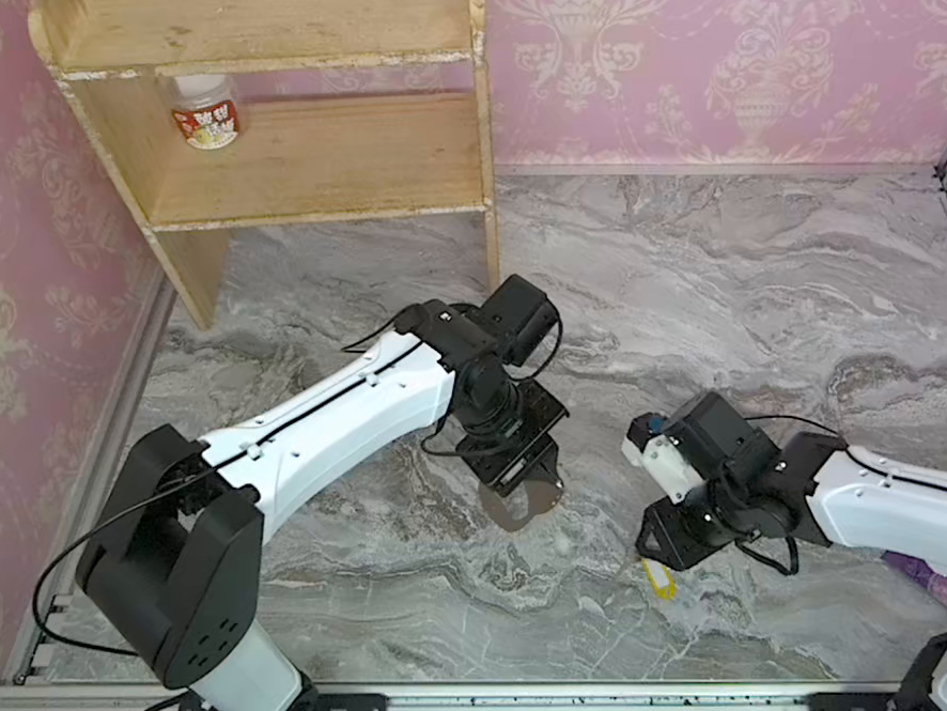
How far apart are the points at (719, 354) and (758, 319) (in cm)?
7.9
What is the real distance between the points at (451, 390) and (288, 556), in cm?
41.2
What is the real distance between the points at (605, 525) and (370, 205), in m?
0.45
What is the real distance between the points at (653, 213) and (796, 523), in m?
0.62
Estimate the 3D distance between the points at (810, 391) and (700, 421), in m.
0.36
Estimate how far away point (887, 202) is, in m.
1.20
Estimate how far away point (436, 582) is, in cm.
84.4
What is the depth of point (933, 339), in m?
1.03
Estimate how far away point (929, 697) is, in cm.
63.8
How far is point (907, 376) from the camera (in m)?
1.00
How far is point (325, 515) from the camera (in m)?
0.89
